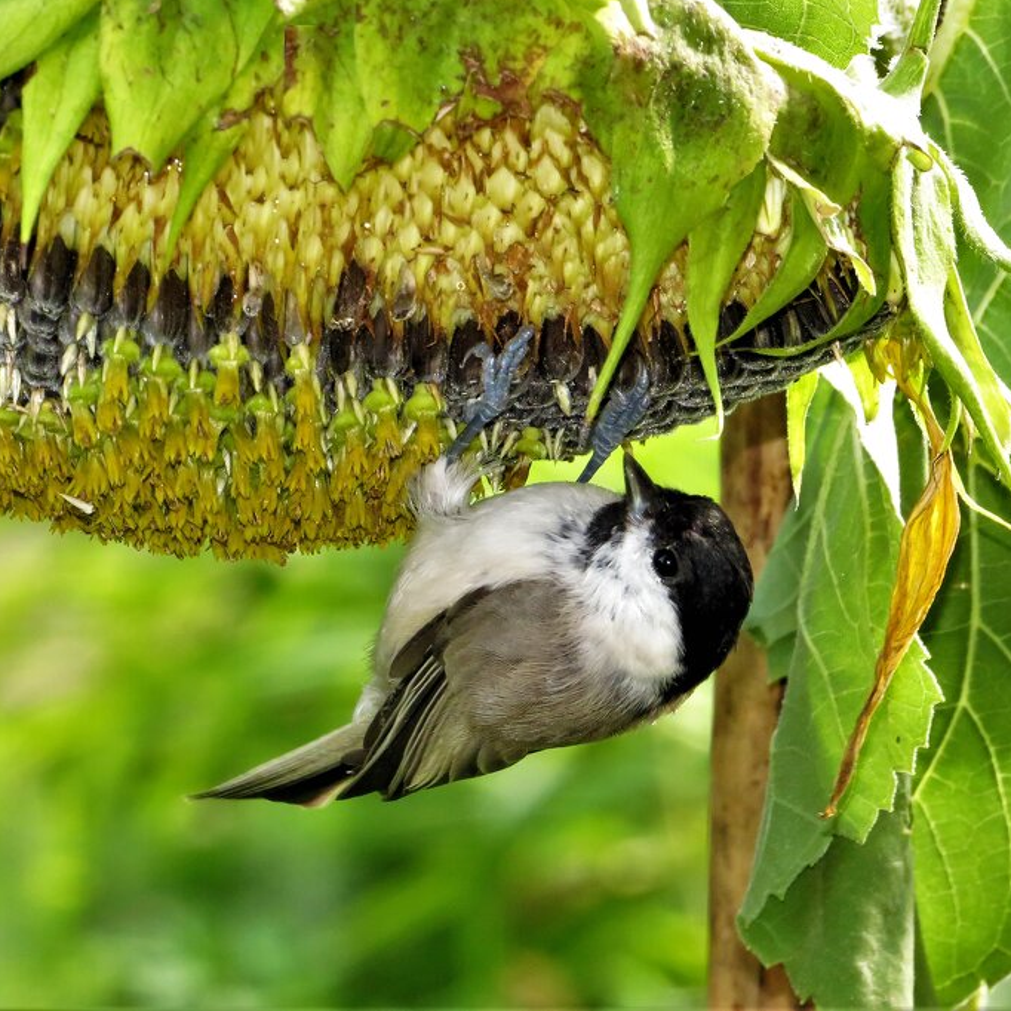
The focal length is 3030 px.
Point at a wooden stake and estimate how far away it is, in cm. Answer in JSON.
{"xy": [744, 713], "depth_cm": 59.7}
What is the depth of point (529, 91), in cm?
44.7
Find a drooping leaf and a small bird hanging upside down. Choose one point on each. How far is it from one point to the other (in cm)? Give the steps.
Drooping leaf: pixel (820, 715), depth ≈ 55.4 cm
Small bird hanging upside down: pixel (526, 621), depth ≈ 71.4 cm
Gap in the image plane ≈ 4.4 cm
Depth gap = 71.4 − 55.4 = 16.0 cm
Total distance = √(gap in the image plane² + depth gap²) = √(4.4² + 16.0²) = 16.6 cm
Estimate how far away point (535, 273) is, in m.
0.47
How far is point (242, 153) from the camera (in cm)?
45.6
